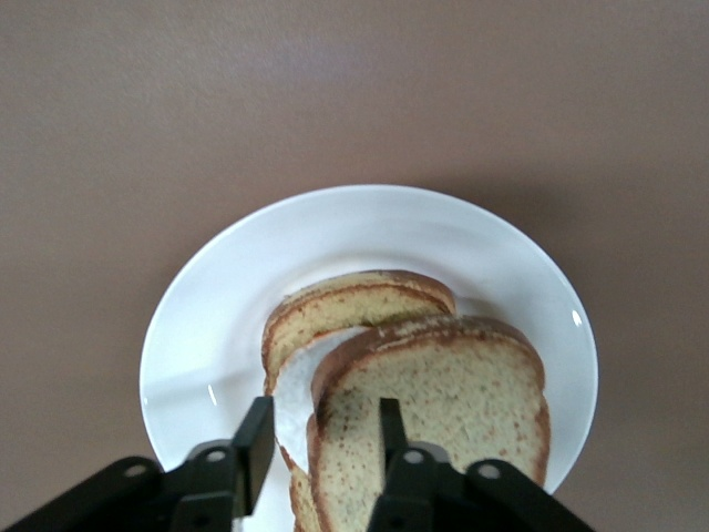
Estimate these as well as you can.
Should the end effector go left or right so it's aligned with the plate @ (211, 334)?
Left, judging by the image.

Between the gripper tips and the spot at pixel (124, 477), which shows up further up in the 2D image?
In the 2D image, the gripper tips appear further up.

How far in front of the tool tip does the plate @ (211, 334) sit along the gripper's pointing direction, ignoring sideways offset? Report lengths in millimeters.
I'd say 47 mm.

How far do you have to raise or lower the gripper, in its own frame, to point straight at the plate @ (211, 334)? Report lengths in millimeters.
Shift 22 mm up.

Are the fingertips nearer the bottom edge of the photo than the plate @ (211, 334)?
Yes.

